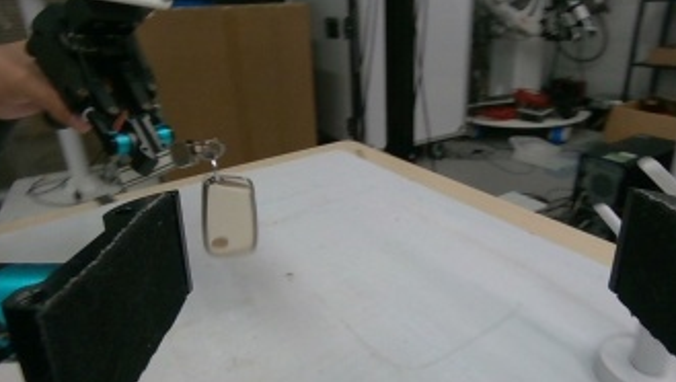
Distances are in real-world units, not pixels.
The distance from the spot at pixel (504, 48) to the spot at pixel (656, 87) is 38.9 inches.
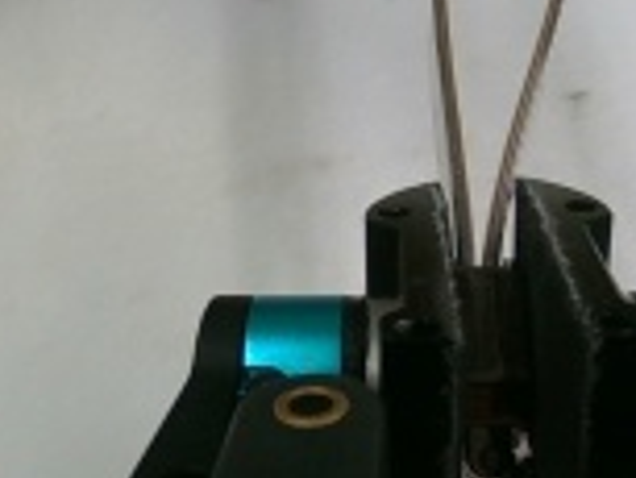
The distance from the spot at pixel (380, 330) to the spot at pixel (189, 101) is 11.2 inches.
